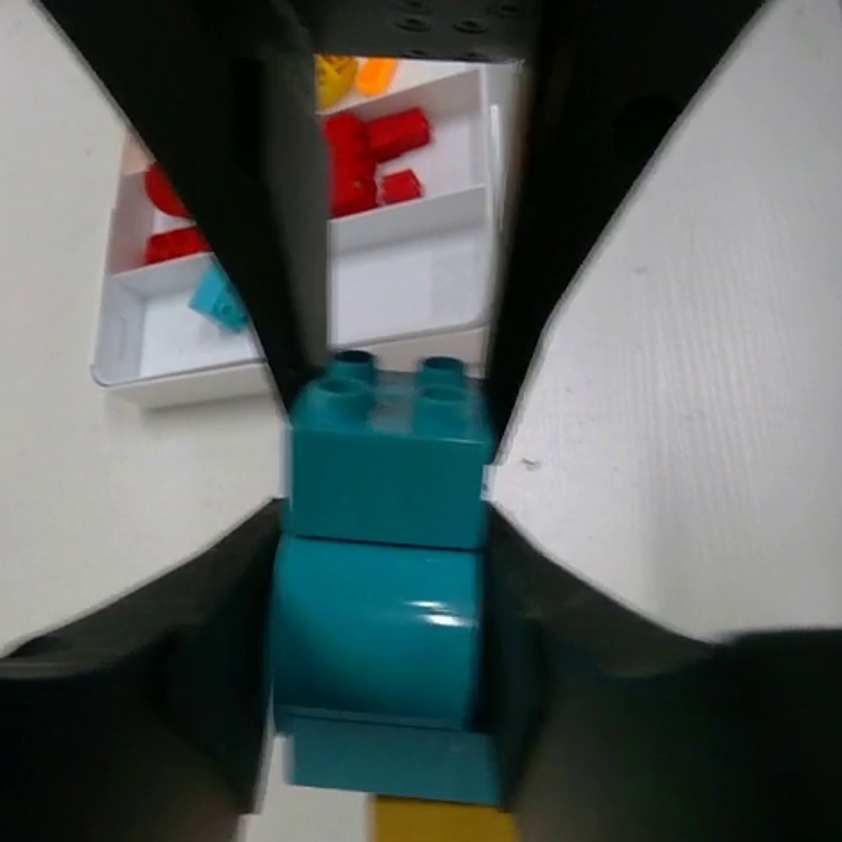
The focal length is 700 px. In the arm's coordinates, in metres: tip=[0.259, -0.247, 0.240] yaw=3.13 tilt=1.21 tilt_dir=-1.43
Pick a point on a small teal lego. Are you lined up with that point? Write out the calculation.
Small teal lego: pixel (390, 447)
Where the gripper would land if lowered vertically: (374, 515)
Gap right in the picture ≈ 0.021 m
Gap up in the picture ≈ 0.002 m
Picture right, in the arm's axes = (cos(yaw), sin(yaw)) = (cos(3.13), sin(3.13)) = (-1.000, 0.012)
Picture up, in the arm's axes = (-sin(yaw), cos(yaw)) = (-0.012, -1.000)
Move = gap right × picture right + gap up × picture up = 0.021 × (-1.000, 0.012) + 0.002 × (-0.012, -1.000) = (-0.021, -0.002) m
New position = tip + move = (0.259, -0.247) + (-0.021, -0.002) = (0.238, -0.249) m
Length of the move = √((-0.021)² + (-0.002)²) = 0.021 m
Lined up (within 0.02 m)? 0.021 ≥ 0.02, so no
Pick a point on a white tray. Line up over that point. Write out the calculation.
White tray: pixel (410, 263)
Where the gripper would land if lowered vertically: (374, 515)
Gap right in the picture ≈ -0.075 m (measured parallel to the ground, though from here the point appears right of the landing spot)
Gap up in the picture ≈ 0.194 m
Picture right, in the arm's axes = (cos(yaw), sin(yaw)) = (cos(3.13), sin(3.13)) = (-1.000, 0.012)
Picture up, in the arm's axes = (-sin(yaw), cos(yaw)) = (-0.012, -1.000)
Move = gap right × picture right + gap up × picture up = -0.075 × (-1.000, 0.012) + 0.194 × (-0.012, -1.000) = (0.073, -0.195) m
New position = tip + move = (0.259, -0.247) + (0.073, -0.195) = (0.332, -0.442) m
Length of the move = √(0.073² + (-0.195)²) = 0.208 m
Already lined up (within 0.02 m)? 0.208 ≥ 0.02, so no
